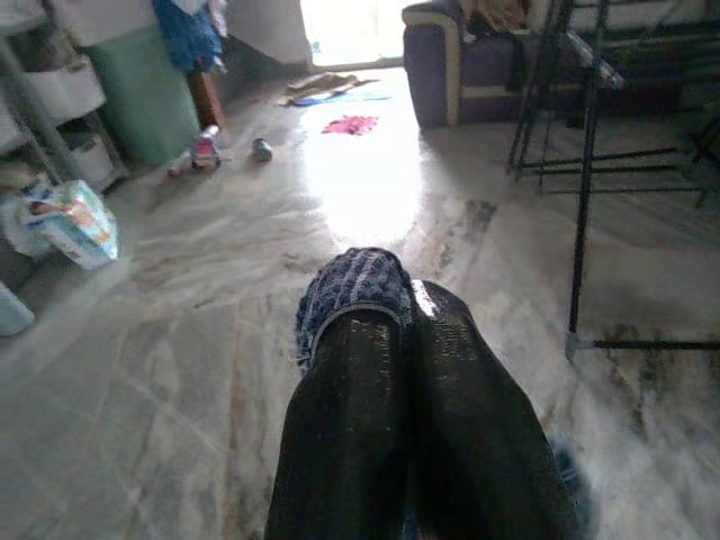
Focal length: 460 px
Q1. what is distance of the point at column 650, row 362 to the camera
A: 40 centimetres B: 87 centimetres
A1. B

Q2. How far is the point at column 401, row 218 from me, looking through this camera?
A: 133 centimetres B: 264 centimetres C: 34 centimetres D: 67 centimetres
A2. A

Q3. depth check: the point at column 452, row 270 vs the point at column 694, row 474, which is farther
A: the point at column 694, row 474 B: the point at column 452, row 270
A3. B

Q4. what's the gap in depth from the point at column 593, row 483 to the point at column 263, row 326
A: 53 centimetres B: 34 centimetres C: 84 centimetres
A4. B

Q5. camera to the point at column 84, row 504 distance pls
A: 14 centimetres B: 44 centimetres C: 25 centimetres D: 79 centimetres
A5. D

